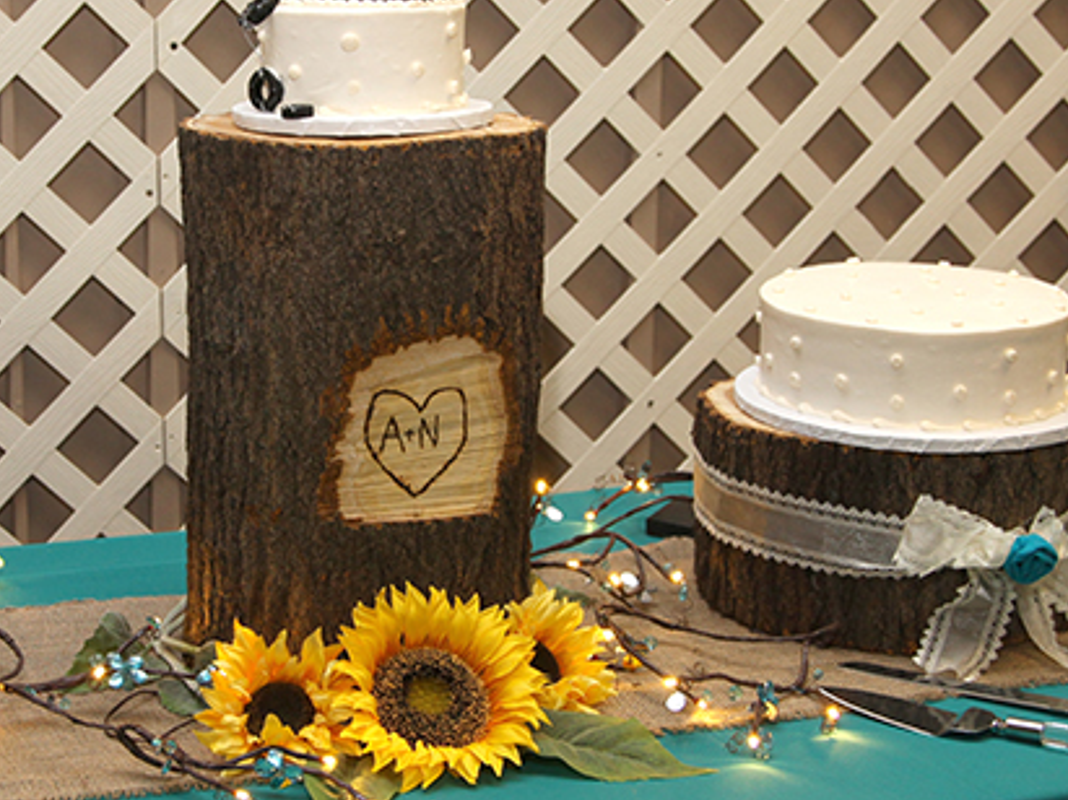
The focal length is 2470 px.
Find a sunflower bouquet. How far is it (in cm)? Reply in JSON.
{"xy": [419, 700], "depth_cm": 185.0}
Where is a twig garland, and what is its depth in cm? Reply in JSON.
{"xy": [107, 676], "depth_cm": 195.0}
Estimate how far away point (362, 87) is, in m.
1.909
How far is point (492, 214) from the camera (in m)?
1.902
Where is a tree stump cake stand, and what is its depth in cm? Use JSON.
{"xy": [357, 367], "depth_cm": 190.6}
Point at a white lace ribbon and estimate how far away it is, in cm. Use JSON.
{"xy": [913, 551], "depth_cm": 195.8}
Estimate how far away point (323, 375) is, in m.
1.902
